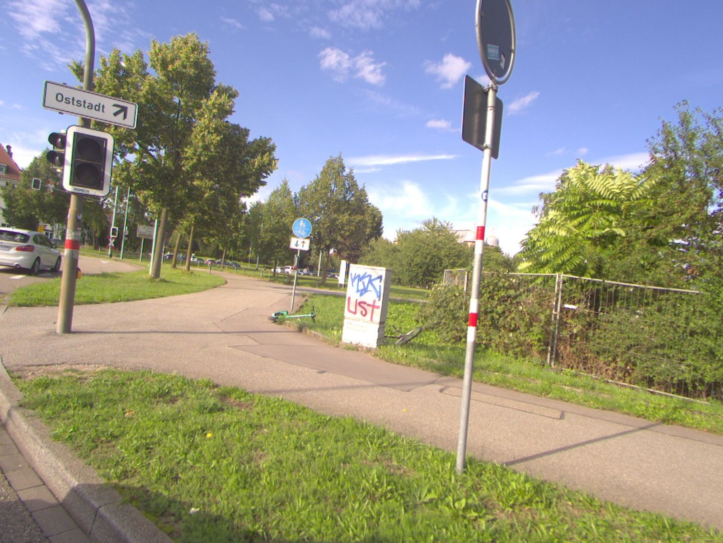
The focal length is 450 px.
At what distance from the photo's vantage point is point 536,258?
10388mm

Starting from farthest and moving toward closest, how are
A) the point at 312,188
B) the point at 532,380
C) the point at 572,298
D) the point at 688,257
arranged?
the point at 312,188, the point at 572,298, the point at 688,257, the point at 532,380

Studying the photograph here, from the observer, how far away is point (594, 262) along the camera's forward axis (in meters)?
9.17

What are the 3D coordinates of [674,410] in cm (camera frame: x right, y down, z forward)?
(423, 180, 590)

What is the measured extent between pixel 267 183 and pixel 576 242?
1284 centimetres

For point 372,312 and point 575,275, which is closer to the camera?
point 372,312

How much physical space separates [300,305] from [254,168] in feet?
19.4

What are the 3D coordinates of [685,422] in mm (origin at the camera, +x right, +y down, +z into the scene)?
(4171, 1873, 5617)

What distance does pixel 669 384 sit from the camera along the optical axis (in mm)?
8890

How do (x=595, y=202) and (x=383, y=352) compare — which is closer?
(x=383, y=352)

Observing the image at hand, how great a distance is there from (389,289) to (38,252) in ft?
48.9

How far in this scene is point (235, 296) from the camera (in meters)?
16.4

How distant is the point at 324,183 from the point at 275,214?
12413 mm

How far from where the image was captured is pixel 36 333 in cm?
701

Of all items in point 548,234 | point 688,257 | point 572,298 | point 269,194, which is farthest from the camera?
point 269,194

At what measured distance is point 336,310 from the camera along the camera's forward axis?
600 inches

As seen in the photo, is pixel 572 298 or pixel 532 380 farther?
pixel 572 298

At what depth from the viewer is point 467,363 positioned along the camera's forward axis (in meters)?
7.46

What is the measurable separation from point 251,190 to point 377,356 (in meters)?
11.8

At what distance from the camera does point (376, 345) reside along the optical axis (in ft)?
26.7

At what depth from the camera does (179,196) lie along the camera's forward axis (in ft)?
67.2

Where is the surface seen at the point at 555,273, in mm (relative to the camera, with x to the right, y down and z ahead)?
(3927, 49, 8975)

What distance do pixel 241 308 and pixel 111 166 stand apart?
649cm
